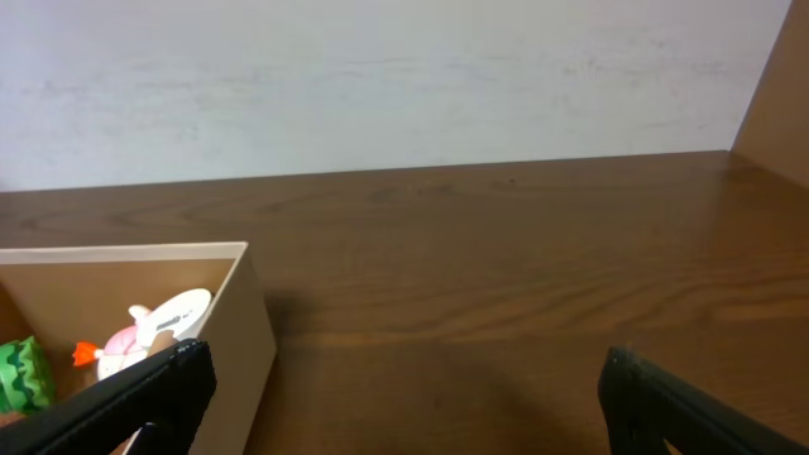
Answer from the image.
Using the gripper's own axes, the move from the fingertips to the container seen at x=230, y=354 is 98 millimeters left, 94 millimeters down and 110 millimeters forward.
